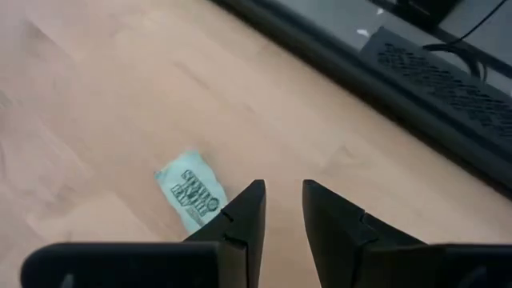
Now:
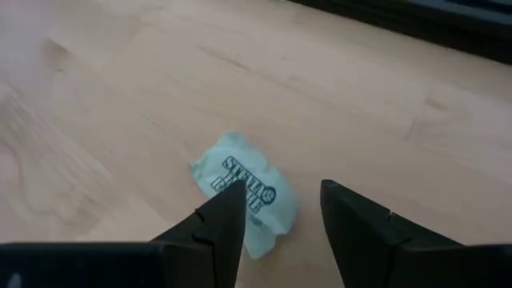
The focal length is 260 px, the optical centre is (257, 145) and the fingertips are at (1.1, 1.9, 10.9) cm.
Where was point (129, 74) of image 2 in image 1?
[108, 75]
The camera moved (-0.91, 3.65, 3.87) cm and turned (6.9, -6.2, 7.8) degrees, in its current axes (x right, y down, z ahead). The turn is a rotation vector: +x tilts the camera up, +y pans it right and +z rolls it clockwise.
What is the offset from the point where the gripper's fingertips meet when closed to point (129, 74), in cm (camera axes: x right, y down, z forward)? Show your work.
In image 1: (108, 75)
Lens distortion: small
Corrected for the turn = (108, 75) rotated by (-6.9, 6.2, -7.8) degrees = (140, 128)
Disparity in y = 128 - 74 = 54 px
Pixels from centre = 128 - 145 = -17 px
Depth = (focal length · move down - pixels from centre · move ahead) / disparity = (260 · 3.65 - (-17) · 3.87) / 54 = (949 - (-65.79)) / 54 = 1014.79 / 54 = 18.8 cm
Right of the camera = (x - centre x) · depth / focal length = (129 - 257) · 18.8 / 260 = -9.3 cm
Down from the camera = (y - centre y) · depth / focal length = (74 - 145) · 18.8 / 260 = -5.1 cm
Offset = (right, down, depth) - fingertips = (-9.3, -5.1, 18.8) - (1.1, 1.9, 10.9) = (-10.4, -7.0, 7.9) cm
Between the fingers? no
